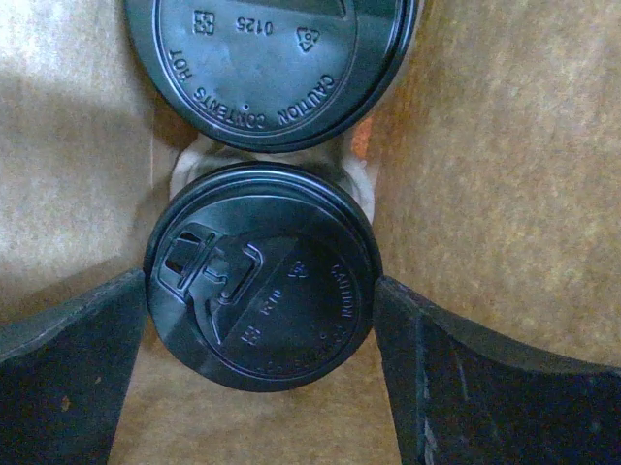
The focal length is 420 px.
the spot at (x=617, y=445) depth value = 4.9 cm
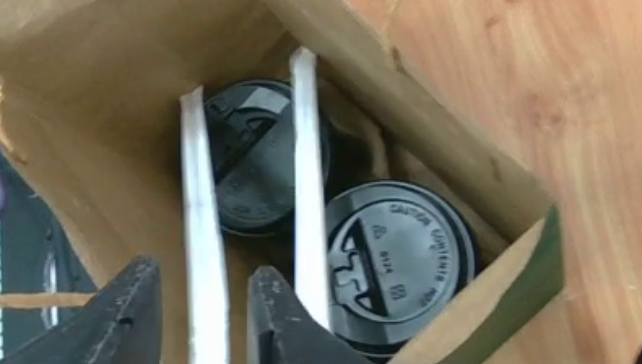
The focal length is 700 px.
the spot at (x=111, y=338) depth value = 9.8 cm
